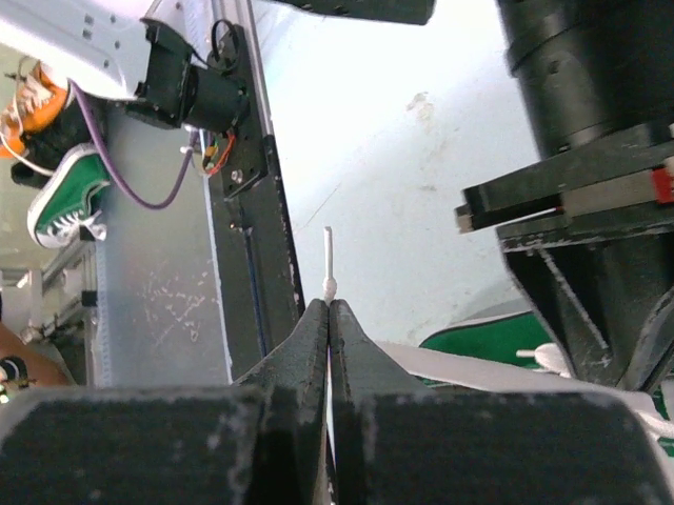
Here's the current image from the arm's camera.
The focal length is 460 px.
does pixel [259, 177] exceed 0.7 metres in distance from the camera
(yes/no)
No.
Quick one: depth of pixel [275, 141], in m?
0.467 metres.
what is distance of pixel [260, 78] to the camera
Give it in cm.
49.5 centimetres.
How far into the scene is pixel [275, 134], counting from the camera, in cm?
46.8 centimetres.
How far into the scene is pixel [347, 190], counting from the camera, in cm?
39.2 centimetres.
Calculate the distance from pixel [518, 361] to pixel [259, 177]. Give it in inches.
12.7 inches.
